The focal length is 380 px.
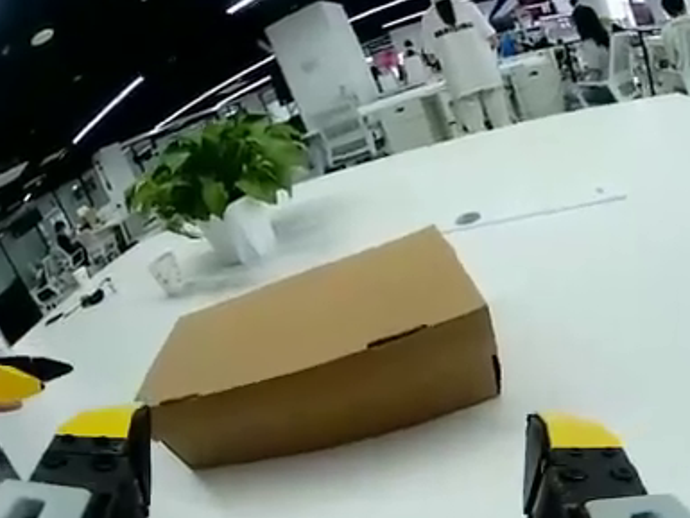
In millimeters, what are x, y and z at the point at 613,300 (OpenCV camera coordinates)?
(250, 42, 287)

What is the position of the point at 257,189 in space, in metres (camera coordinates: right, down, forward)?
(-0.163, -0.129, 0.684)

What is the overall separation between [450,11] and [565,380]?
8.881 feet

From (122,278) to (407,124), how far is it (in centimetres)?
263.4

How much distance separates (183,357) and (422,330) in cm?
21.9

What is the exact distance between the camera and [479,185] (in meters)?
0.662

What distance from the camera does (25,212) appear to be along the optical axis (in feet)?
14.666

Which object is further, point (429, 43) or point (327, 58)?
point (327, 58)

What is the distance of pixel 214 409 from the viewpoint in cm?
26.2

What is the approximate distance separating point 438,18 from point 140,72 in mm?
3827

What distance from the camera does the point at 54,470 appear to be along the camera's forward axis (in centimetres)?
6.1

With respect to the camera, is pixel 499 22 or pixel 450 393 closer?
pixel 450 393

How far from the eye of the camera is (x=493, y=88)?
2.430 m

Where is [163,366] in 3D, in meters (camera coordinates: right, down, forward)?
(-0.169, 0.103, 0.319)

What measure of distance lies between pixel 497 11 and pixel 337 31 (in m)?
2.534

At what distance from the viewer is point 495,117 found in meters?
2.562

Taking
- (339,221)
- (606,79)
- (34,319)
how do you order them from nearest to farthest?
(339,221), (34,319), (606,79)

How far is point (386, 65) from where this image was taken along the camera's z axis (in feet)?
17.609

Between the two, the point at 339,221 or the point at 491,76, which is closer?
the point at 339,221

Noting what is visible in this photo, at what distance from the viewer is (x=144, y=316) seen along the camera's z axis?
726 millimetres

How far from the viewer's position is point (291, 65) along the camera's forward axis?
5164 mm

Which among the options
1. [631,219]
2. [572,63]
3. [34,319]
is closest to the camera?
[631,219]

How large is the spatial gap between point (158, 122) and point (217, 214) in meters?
5.628
